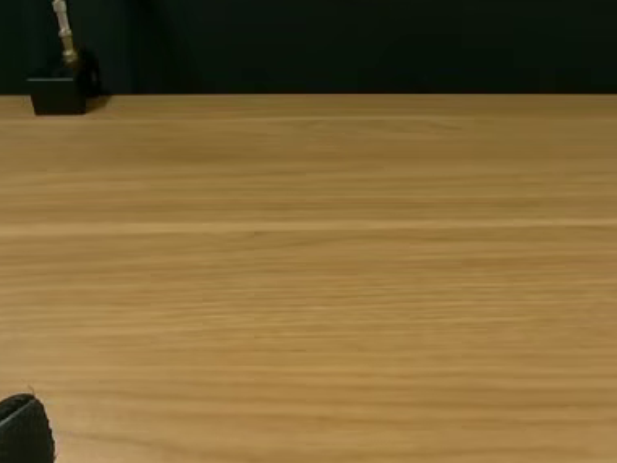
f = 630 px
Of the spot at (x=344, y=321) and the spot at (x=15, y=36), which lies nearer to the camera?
the spot at (x=344, y=321)

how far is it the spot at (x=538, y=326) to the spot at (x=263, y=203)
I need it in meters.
0.20 m

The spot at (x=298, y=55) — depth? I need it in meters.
0.70 m

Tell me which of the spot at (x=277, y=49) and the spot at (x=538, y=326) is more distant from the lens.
the spot at (x=277, y=49)

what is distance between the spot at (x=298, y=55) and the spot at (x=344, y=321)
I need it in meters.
0.43 m

